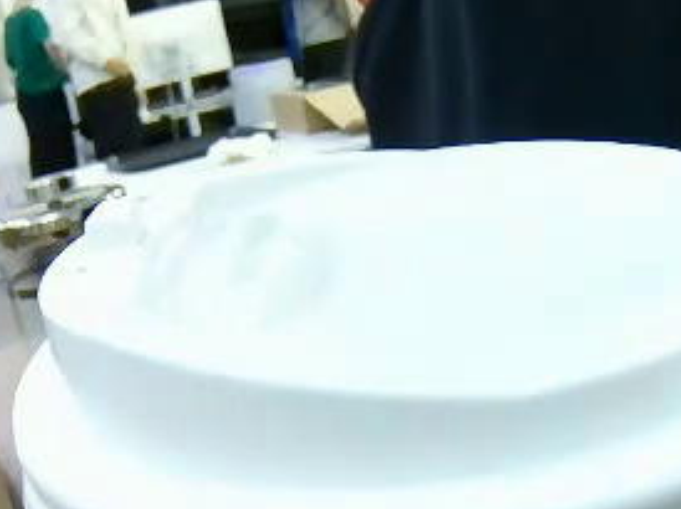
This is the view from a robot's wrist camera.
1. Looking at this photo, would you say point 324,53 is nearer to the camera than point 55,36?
no
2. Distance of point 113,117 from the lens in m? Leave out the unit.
4.25
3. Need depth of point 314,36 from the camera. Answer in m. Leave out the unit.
5.55
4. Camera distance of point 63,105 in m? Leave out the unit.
4.50
